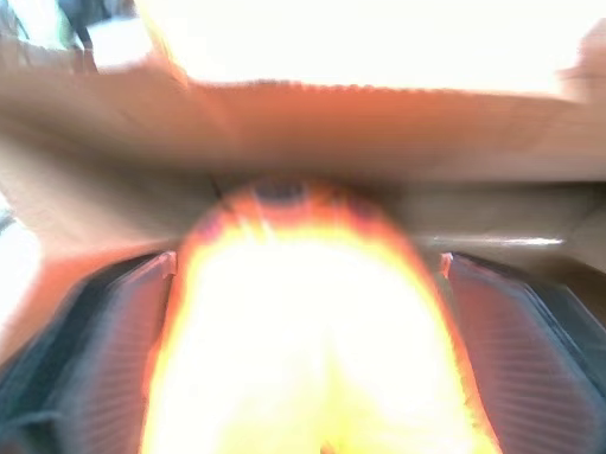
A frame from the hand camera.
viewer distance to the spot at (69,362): 5.9 cm
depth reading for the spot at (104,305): 6.9 cm
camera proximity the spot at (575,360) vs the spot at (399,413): The spot at (575,360)
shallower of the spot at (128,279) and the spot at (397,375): The spot at (128,279)
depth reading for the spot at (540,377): 7.0 cm
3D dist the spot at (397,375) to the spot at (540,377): 3.4 cm
